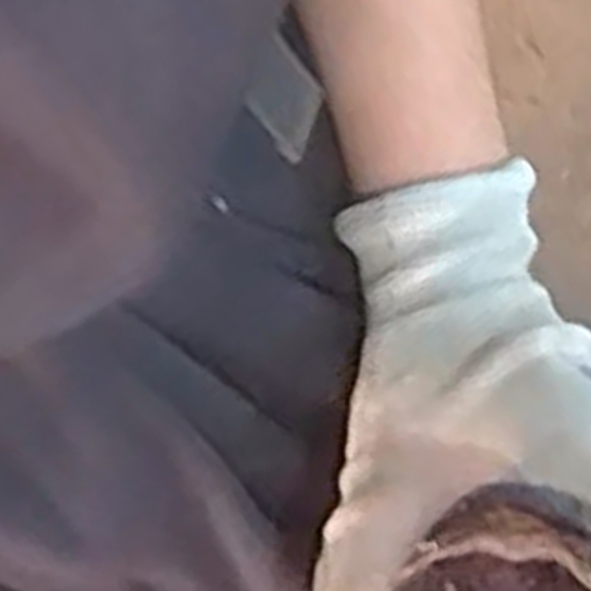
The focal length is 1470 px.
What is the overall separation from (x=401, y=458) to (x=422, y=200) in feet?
0.211

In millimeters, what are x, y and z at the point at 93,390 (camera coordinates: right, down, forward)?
(-46, 22, 344)

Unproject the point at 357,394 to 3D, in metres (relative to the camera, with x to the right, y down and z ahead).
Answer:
(0.016, 0.025, 0.375)

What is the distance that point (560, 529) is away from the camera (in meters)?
0.338

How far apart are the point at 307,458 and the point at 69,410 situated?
0.236ft

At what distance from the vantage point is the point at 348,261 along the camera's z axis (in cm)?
39.1

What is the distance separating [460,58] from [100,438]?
0.133 metres

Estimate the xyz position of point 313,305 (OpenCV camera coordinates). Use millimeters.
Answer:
(5, 3, 381)

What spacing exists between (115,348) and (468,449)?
3.42 inches

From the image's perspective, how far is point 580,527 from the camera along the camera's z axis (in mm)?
333

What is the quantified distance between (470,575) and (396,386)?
5.6cm

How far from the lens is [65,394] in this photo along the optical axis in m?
0.342

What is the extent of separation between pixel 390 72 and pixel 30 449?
0.127 metres

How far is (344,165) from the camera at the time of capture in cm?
38.4

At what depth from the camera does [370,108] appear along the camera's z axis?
0.375m

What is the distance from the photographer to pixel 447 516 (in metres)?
0.353

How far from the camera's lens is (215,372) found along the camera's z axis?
36.7 centimetres

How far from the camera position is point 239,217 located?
0.363 metres
